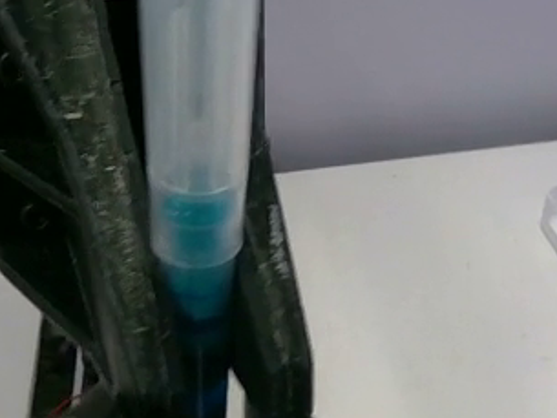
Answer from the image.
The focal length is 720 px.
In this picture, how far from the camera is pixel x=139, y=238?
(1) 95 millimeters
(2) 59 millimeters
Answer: (1)
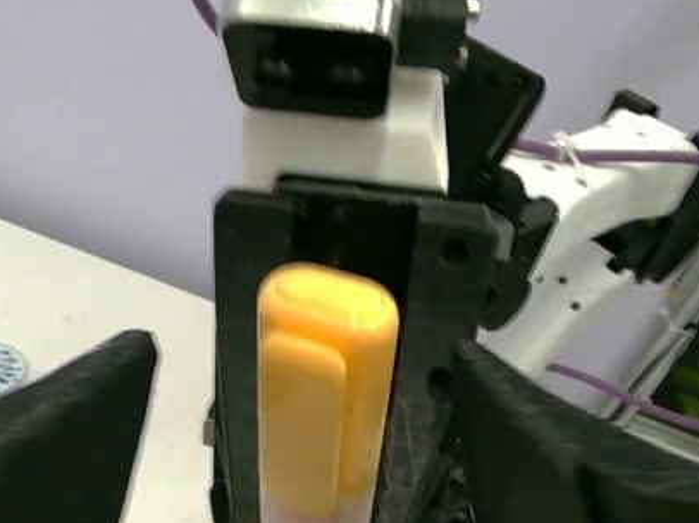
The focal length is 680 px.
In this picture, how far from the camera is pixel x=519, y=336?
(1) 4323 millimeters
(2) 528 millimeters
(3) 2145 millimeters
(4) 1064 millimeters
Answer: (2)
